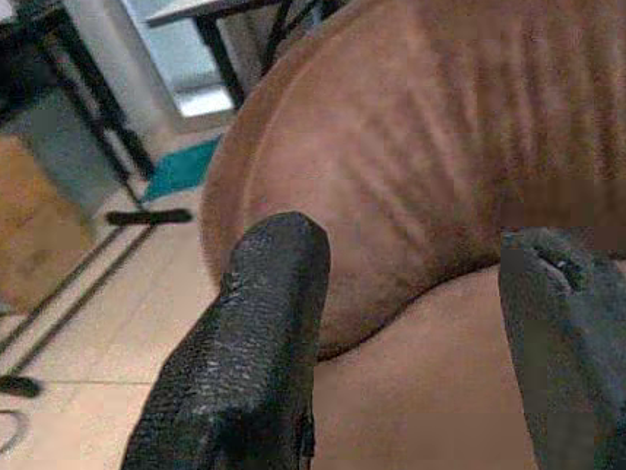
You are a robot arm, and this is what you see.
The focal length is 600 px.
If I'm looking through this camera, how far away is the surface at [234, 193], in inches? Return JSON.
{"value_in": 24.9}
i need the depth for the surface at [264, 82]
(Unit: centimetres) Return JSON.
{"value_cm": 69.7}
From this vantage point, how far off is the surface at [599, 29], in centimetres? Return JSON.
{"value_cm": 55.9}
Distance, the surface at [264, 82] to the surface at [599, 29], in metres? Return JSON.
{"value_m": 0.369}
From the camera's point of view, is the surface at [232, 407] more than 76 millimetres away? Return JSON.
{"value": false}
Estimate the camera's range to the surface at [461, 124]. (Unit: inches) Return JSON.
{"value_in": 25.2}
